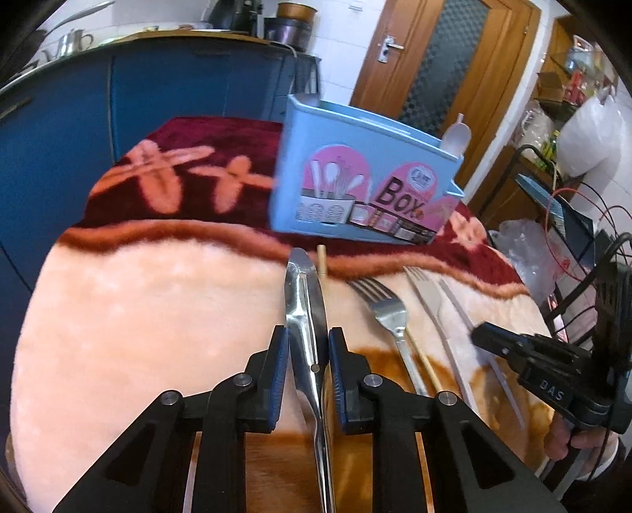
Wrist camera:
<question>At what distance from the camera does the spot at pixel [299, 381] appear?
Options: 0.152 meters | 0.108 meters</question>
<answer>0.108 meters</answer>
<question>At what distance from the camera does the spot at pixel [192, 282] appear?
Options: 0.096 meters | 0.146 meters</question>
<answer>0.146 meters</answer>
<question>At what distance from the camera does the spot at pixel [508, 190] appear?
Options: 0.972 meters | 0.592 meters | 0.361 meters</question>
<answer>0.592 meters</answer>
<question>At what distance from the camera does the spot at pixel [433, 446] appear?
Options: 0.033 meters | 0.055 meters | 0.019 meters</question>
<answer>0.055 meters</answer>
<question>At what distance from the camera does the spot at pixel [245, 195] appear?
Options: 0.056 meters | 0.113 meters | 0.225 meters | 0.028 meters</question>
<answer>0.225 meters</answer>
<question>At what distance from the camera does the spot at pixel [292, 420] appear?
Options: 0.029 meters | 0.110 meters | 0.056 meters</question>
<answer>0.110 meters</answer>
